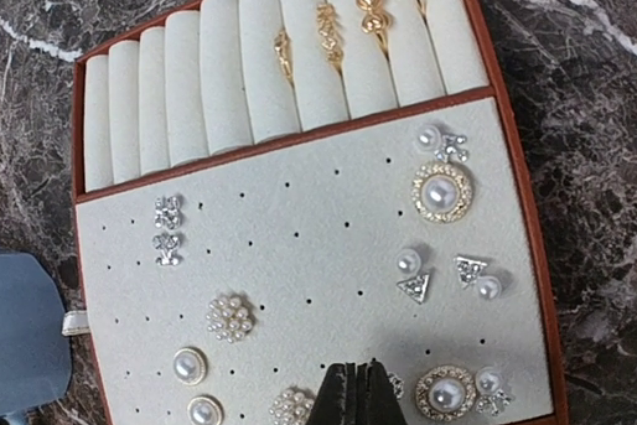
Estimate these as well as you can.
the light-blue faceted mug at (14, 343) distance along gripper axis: 0.020 m
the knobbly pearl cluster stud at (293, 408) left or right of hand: left
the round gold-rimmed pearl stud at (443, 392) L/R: right
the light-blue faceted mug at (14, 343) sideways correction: left: 0.142 m
